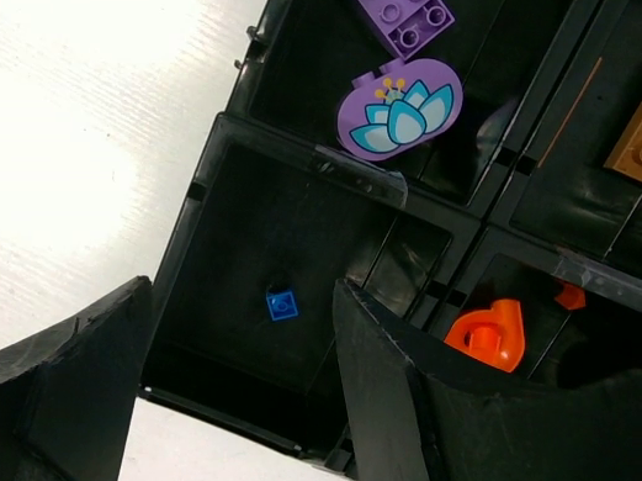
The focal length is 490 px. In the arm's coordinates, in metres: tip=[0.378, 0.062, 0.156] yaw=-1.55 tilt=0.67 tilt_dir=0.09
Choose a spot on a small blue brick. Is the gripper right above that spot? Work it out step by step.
Small blue brick: pixel (281, 304)
Spot straight below the gripper: (263, 209)
Gap right in the image: about 0.011 m
Gap up in the image: about -0.056 m
Image right, in the arm's axes = (cos(yaw), sin(yaw)) = (cos(-1.55), sin(-1.55)) = (0.021, -1.000)
Image up, in the arm's axes = (-sin(yaw), cos(yaw)) = (1.000, 0.021)
Move = gap right * image right + gap up * image up = 0.011 * (0.021, -1.000) + (-0.056) * (1.000, 0.021) = (-0.056, -0.012) m
Target = tip + move = (0.378, 0.062) + (-0.056, -0.012) = (0.322, 0.050) m
Distance to move = sqrt((-0.056)^2 + (-0.012)^2) = 0.057 m
Lined up (within 0.02 m)? 0.057 >= 0.02, so no
